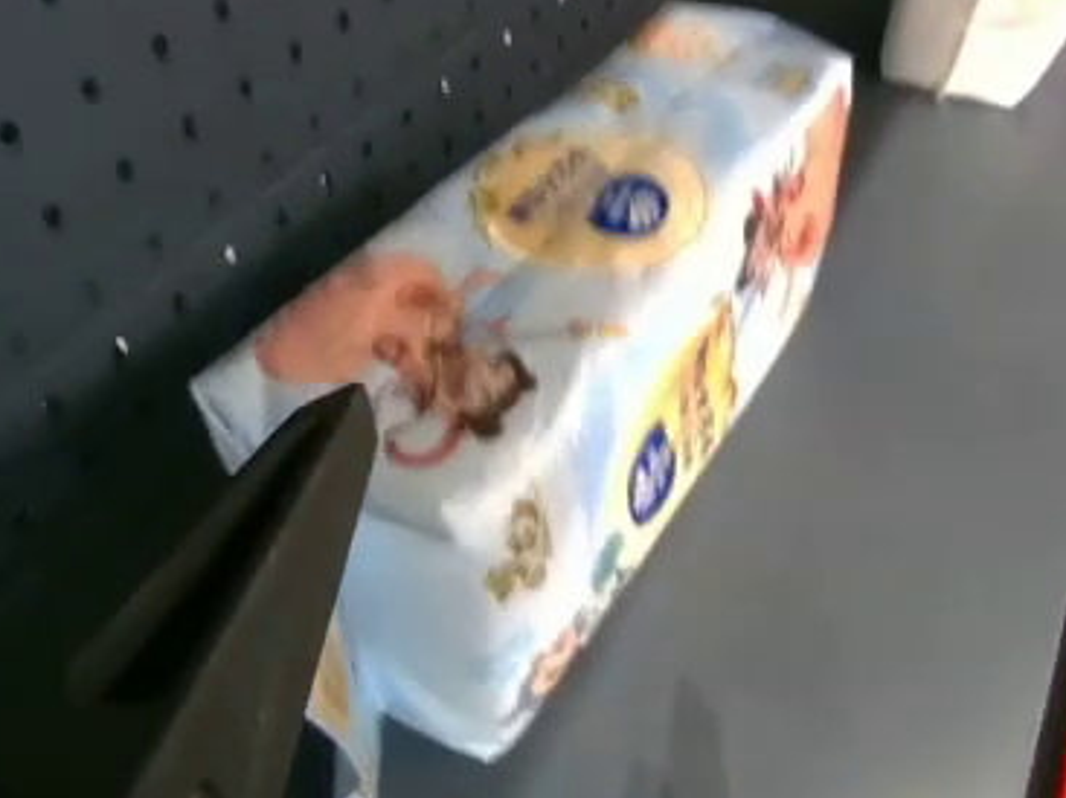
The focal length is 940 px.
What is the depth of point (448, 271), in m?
0.22
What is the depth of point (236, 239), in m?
0.32
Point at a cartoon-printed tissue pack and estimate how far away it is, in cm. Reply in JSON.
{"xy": [553, 320], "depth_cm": 21.3}
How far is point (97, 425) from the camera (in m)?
0.29
